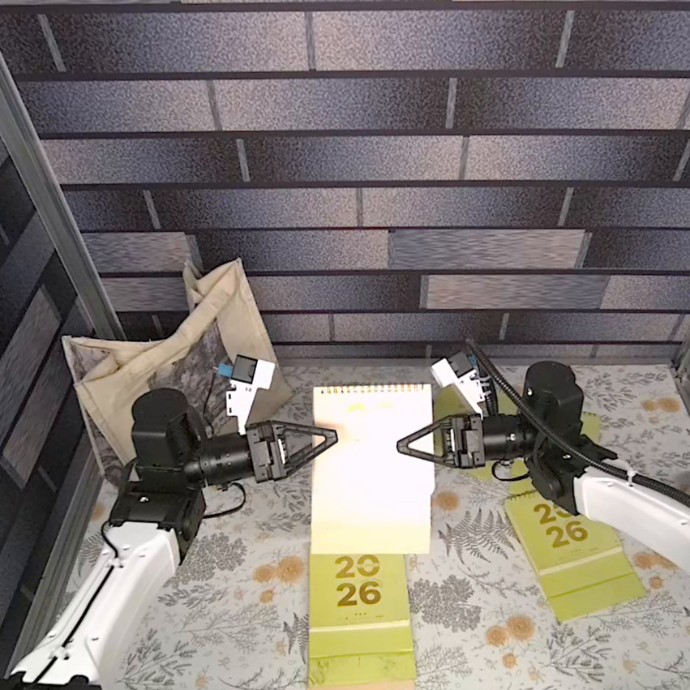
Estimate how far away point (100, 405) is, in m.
0.84
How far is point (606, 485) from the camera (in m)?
0.62
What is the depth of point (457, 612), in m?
0.90
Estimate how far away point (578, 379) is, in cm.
121.0
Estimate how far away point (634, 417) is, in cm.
114.7
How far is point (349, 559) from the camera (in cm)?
93.1
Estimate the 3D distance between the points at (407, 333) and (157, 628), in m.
0.72
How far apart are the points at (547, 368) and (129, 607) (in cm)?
50.6
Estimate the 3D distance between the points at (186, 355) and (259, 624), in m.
0.43
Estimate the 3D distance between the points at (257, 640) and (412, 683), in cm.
23.7
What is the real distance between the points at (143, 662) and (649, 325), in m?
1.11
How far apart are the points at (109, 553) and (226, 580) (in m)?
0.42
